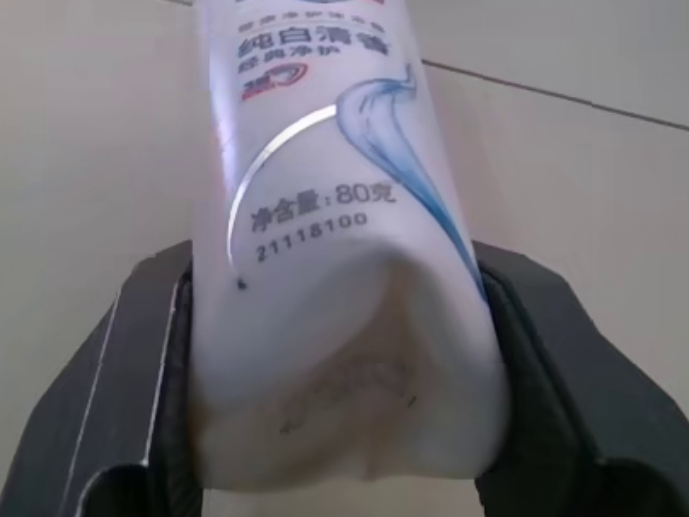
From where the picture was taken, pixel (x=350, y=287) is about 7 centimeters away.
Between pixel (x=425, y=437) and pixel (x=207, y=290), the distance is 3 centimeters.
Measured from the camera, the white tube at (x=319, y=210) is 7 centimeters away.
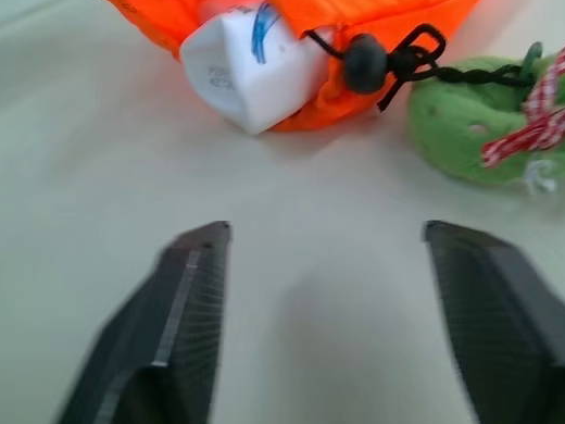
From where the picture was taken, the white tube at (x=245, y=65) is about 14 centimeters away.
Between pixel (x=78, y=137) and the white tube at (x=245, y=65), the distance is 9 centimeters.
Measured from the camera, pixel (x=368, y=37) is 15 centimeters away.
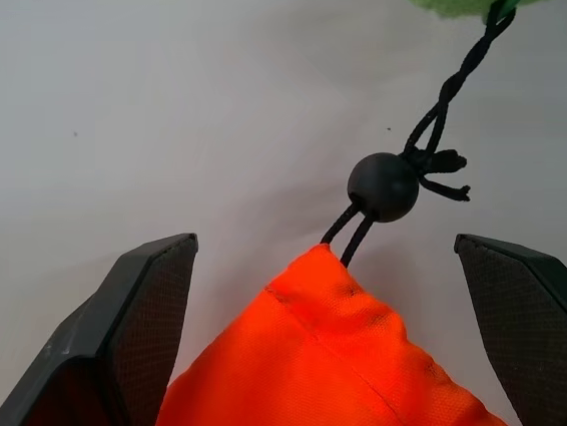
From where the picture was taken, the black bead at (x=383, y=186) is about 10 centimeters away.
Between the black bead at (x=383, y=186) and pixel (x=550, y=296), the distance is 4 centimeters.
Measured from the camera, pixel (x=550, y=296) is 7 centimeters away.
